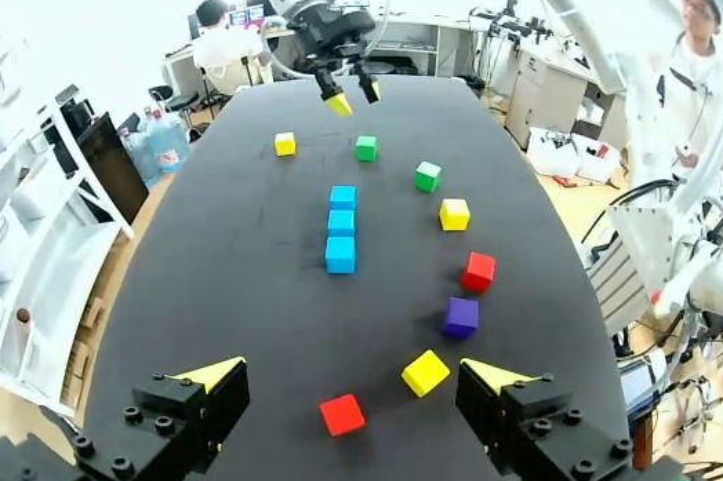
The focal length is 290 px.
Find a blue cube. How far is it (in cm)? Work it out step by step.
Location: (340, 247)
Endpoints: (340, 237), (340, 273)
Span in the image = 273 - 237 = 36 px
Physical span ≈ 4.0 cm
Distance from the camera = focal length * physical span / span in the image = 290 * 4.0 / 36 = 32.2 cm
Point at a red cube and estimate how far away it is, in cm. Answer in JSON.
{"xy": [342, 415], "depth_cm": 21.7}
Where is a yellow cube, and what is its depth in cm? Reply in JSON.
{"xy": [425, 371], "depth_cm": 23.6}
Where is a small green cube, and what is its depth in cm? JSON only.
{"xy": [367, 144], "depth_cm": 44.5}
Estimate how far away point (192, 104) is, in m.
1.889
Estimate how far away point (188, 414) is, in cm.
6.0
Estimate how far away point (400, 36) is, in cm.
224.0
